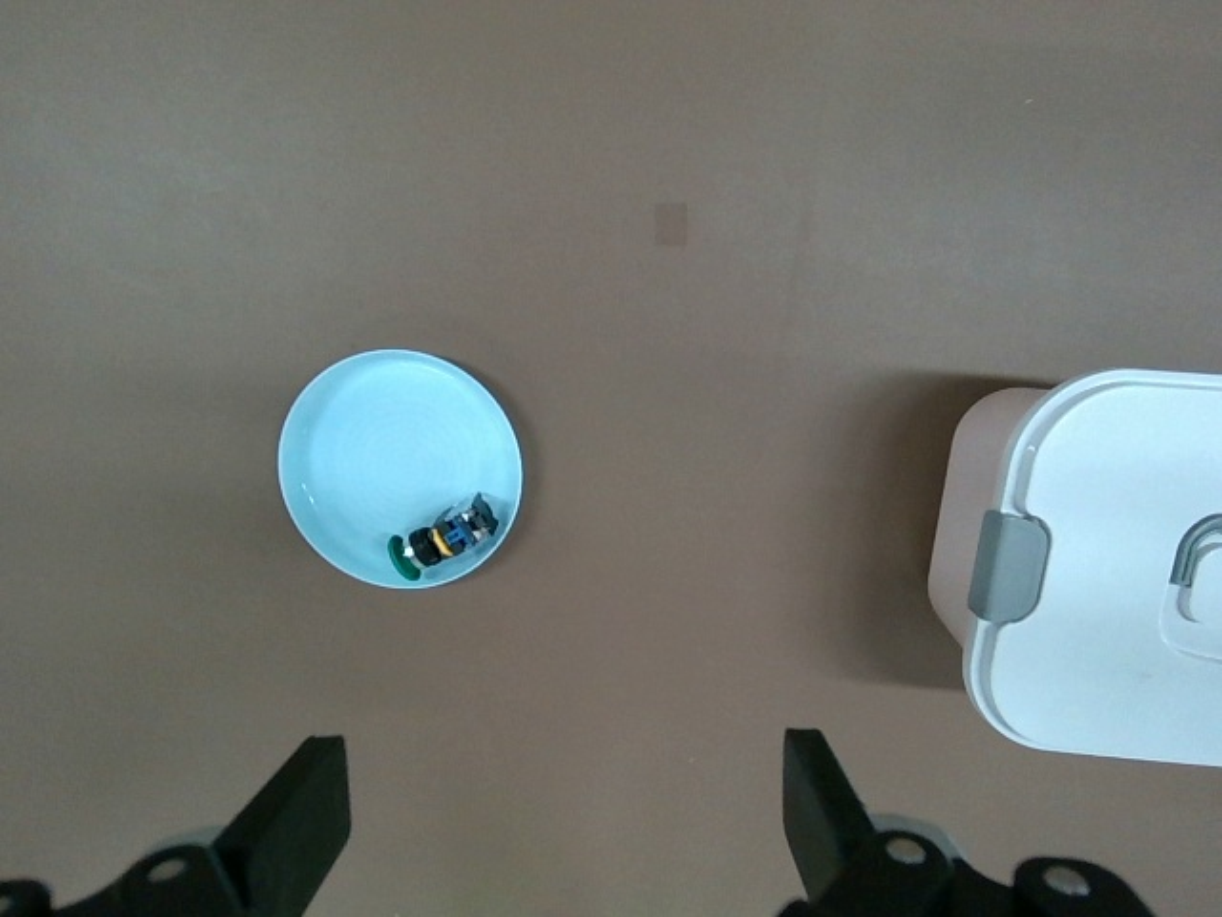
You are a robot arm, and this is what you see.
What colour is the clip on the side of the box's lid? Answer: Grey
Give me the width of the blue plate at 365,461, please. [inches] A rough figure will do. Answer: 7 inches.
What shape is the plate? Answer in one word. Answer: Round
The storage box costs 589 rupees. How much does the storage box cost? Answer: The storage box costs 589 rupees.
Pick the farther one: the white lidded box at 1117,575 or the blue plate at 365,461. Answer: The blue plate.
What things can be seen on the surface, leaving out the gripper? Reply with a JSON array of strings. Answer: ["plate", "small toy-like object", "box with a lid"]
